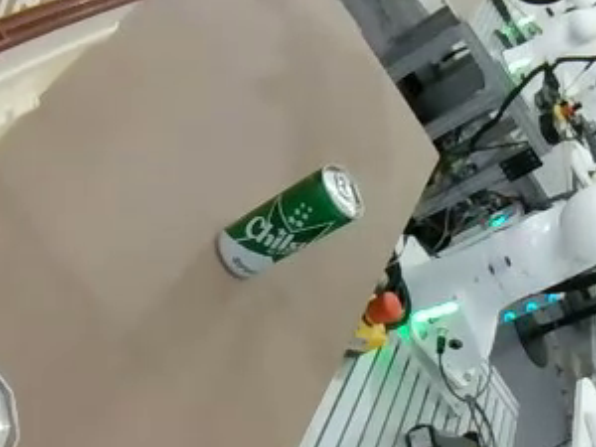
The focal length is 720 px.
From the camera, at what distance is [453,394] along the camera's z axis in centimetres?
115.1

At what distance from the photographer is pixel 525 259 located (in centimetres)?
107.0

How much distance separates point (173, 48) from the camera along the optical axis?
767 mm

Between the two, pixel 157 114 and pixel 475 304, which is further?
pixel 475 304

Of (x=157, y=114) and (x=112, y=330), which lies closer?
(x=112, y=330)

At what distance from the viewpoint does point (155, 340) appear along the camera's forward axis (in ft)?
1.83

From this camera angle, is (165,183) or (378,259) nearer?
(165,183)

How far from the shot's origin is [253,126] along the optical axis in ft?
2.69

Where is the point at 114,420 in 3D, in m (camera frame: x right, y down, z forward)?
(-0.133, 0.138, 0.489)

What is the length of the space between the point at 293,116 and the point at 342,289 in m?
0.24

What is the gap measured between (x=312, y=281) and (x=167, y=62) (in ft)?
0.92

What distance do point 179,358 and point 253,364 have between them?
0.09m

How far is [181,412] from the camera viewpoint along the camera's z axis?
0.54 m

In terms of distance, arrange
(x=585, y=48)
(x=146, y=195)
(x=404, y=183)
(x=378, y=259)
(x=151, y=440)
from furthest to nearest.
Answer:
(x=585, y=48) > (x=404, y=183) > (x=378, y=259) > (x=146, y=195) > (x=151, y=440)

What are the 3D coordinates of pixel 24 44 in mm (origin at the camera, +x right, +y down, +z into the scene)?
(-127, -87, 316)

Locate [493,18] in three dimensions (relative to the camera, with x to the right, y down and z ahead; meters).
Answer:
(0.894, -0.977, 3.192)

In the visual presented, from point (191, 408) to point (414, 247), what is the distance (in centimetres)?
78.5

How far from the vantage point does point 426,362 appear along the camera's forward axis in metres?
1.13

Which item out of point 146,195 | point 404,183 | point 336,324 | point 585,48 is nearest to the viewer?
point 146,195

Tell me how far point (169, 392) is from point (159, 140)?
25.2cm

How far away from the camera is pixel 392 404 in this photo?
3.313 ft

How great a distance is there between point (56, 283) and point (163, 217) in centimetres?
14.6

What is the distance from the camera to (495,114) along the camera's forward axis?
3.07 meters
